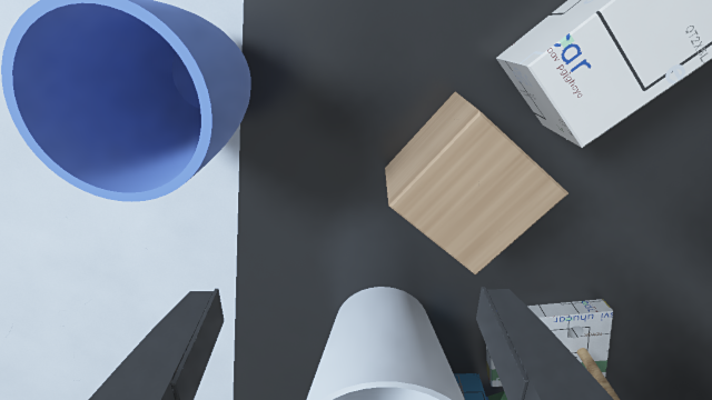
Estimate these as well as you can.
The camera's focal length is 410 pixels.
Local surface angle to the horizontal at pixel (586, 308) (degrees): 88 deg
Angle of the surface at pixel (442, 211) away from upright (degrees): 90 deg
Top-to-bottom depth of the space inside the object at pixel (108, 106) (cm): 8.3 centimetres
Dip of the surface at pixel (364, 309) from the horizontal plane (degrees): 81 deg
